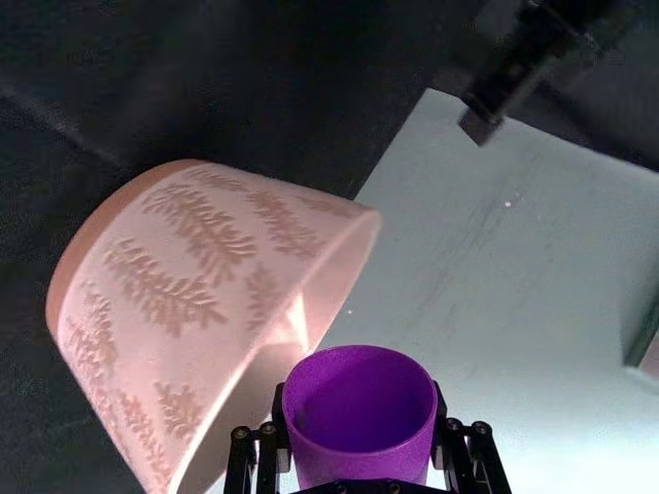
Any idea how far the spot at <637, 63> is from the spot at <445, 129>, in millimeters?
305
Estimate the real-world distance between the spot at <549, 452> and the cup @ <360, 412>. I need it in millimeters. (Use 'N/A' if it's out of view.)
666
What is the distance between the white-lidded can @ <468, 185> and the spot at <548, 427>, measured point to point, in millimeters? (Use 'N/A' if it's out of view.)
N/A
